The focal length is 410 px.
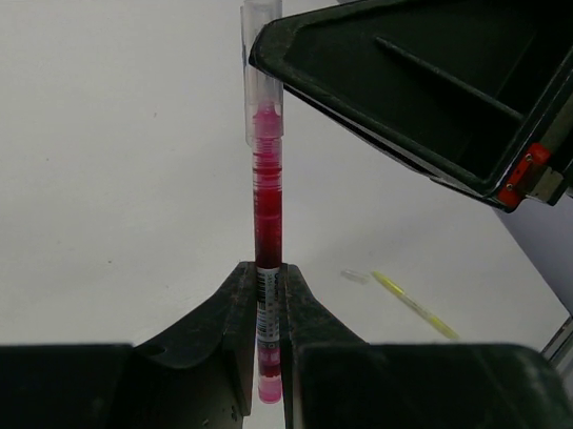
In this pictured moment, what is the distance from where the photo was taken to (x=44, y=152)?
16.00 inches

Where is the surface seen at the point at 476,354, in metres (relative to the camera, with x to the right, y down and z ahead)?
(0.016, 0.012, 0.034)

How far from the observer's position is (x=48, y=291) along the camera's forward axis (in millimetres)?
350

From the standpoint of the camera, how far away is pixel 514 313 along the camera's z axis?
589mm

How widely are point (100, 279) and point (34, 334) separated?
0.224ft

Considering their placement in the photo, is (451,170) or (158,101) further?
(158,101)

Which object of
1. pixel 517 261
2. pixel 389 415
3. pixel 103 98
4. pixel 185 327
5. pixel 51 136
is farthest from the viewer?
pixel 517 261

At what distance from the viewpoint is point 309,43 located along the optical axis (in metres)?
0.120

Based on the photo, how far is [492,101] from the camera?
12.5 cm

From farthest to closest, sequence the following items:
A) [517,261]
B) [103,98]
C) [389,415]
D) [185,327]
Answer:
[517,261]
[103,98]
[185,327]
[389,415]

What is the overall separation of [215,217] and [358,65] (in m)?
0.349

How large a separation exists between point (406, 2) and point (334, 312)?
383 mm

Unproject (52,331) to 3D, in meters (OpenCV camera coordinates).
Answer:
(-0.195, 0.098, 0.337)

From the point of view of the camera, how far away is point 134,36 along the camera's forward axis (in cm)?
52.8

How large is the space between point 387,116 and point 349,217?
0.414 metres

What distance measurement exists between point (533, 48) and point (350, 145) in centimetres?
48.0

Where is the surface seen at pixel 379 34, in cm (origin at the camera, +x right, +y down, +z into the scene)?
(2.7, -5.2, 12.1)

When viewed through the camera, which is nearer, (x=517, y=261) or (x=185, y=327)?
(x=185, y=327)

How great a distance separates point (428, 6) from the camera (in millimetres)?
120

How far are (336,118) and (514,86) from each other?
5.6 cm

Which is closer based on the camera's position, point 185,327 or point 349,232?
point 185,327

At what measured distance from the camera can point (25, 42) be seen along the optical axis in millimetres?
457

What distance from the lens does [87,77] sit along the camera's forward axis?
1.542ft
